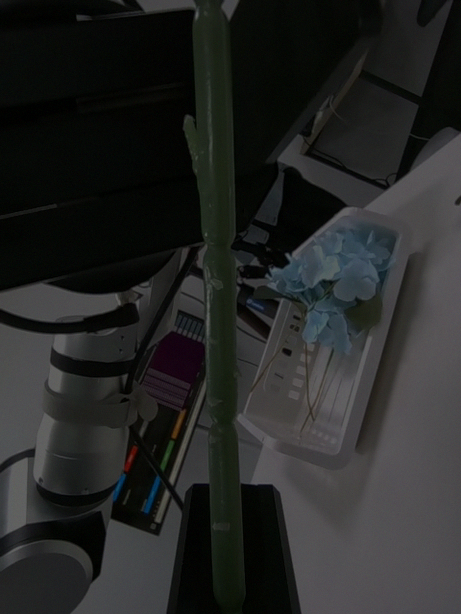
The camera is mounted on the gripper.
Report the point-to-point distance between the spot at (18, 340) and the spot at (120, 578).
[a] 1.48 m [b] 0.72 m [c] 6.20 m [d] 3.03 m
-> a
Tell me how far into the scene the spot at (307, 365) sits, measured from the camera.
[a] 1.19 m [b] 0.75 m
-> b
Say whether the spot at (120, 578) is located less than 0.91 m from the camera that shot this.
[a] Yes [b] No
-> b
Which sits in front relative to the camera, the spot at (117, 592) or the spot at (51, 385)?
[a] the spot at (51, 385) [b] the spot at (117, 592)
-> a
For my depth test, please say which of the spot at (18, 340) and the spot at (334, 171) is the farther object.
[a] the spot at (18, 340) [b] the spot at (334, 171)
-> b
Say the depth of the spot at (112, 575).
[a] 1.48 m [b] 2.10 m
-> b
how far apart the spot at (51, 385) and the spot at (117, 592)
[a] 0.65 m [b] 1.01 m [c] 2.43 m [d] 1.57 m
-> c
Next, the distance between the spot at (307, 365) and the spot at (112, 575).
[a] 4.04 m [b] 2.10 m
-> b
